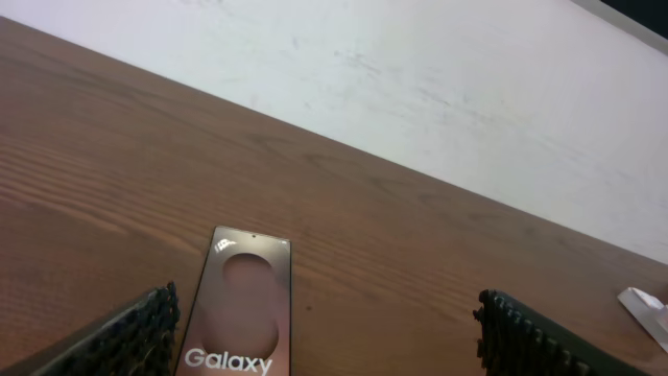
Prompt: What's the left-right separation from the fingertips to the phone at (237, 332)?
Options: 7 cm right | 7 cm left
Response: 7 cm left

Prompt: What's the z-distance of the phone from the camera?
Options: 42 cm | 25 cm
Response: 25 cm

